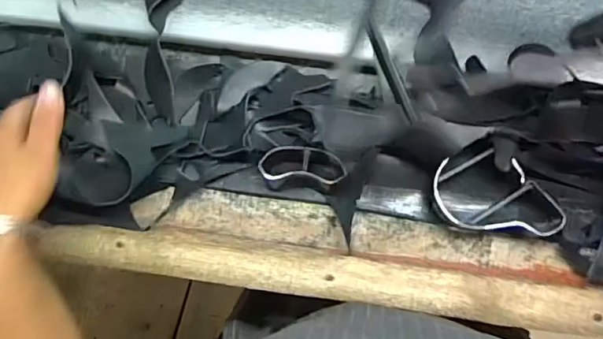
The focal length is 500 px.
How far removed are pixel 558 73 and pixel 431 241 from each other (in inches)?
7.58

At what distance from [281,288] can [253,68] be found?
219 mm

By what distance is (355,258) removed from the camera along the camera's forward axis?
47.1 centimetres

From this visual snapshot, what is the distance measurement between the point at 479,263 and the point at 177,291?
3.667 ft

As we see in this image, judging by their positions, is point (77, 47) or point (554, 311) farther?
point (77, 47)

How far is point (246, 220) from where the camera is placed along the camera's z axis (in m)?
0.505

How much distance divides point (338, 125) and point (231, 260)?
0.163m

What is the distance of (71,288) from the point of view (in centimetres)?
136.3

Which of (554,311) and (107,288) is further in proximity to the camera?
(107,288)

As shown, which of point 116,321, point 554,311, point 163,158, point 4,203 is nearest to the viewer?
point 4,203

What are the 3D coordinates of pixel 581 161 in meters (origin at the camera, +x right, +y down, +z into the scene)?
(0.267, -0.008, 0.479)

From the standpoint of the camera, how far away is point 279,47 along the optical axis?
500 mm

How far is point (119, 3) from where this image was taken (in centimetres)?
50.4

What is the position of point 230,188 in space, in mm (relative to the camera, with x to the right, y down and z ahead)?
(-71, 19, 504)

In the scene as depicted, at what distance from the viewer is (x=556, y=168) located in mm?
479

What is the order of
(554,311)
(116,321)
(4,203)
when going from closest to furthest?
(4,203)
(554,311)
(116,321)

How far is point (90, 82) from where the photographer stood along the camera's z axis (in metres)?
0.512

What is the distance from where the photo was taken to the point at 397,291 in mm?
455

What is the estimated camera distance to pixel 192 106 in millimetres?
526

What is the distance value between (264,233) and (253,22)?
0.687 ft

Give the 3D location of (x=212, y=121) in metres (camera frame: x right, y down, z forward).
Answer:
(-0.091, -0.049, 0.516)

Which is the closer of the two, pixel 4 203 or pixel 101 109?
pixel 4 203

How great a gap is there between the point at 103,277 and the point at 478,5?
1.265 meters
